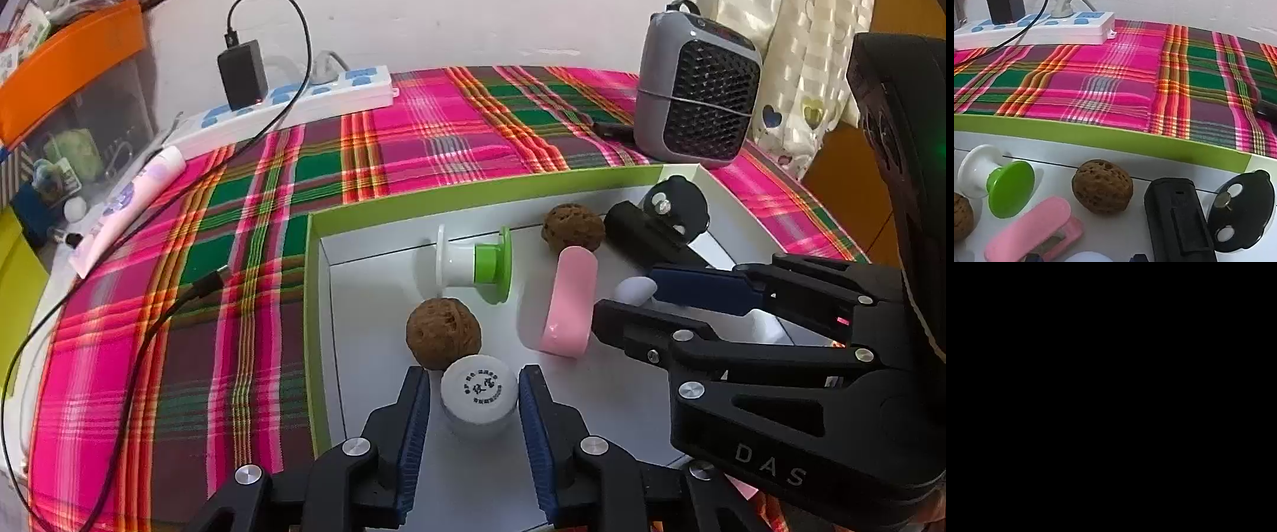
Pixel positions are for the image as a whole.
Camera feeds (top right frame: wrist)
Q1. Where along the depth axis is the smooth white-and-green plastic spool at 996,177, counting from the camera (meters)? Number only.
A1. 0.130

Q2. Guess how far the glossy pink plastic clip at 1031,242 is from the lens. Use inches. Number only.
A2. 4.3

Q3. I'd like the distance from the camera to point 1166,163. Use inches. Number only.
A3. 6.0

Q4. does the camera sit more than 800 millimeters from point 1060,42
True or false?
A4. False

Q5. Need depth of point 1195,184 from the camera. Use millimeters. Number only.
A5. 155

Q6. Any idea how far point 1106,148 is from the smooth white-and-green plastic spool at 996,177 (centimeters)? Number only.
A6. 6.2

